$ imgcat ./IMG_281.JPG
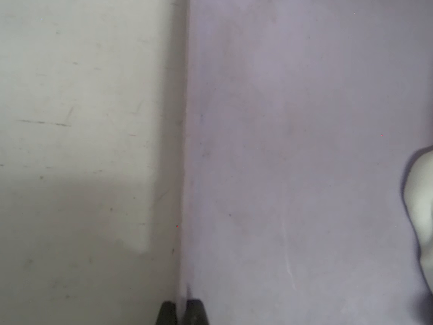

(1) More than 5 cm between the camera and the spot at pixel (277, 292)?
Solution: yes
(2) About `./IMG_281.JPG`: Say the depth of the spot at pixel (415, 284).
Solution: 12.8 cm
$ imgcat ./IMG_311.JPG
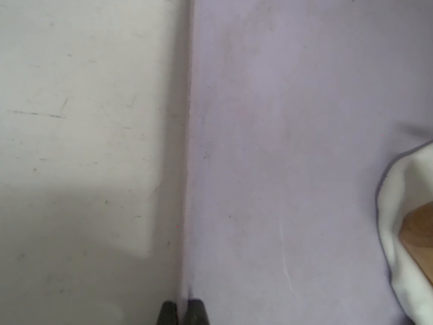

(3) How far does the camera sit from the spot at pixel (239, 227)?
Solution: 10.8 cm
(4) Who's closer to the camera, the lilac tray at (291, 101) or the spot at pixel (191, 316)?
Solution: the spot at pixel (191, 316)
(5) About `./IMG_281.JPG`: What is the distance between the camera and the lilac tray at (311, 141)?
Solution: 11.8 cm
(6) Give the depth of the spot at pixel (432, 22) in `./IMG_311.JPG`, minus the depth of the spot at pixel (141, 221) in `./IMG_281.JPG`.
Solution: 7.7 cm
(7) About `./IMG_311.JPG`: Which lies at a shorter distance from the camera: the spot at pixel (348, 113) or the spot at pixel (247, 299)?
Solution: the spot at pixel (247, 299)
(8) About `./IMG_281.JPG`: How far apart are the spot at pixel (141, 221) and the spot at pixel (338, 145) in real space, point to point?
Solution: 9.0 cm
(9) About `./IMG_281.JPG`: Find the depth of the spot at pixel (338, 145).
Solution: 12.2 cm
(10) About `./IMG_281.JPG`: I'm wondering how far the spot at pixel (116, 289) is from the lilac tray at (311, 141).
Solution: 9.7 cm
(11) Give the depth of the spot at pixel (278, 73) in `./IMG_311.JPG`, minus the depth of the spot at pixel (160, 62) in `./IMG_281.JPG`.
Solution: 2.5 cm
